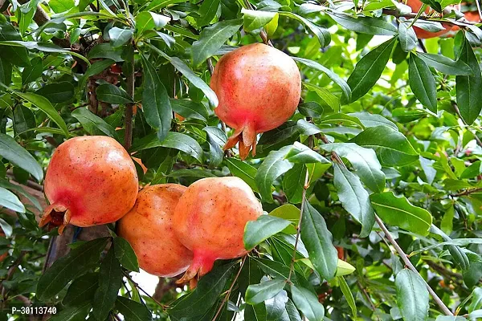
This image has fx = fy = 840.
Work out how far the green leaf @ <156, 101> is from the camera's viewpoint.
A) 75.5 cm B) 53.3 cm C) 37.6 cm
A
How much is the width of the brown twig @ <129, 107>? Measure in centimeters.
0.8 cm
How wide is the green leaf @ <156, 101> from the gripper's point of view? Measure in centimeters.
2.3 cm
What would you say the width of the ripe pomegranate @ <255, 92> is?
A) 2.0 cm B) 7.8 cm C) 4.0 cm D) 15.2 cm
B
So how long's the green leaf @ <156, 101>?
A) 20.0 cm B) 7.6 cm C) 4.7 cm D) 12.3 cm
B
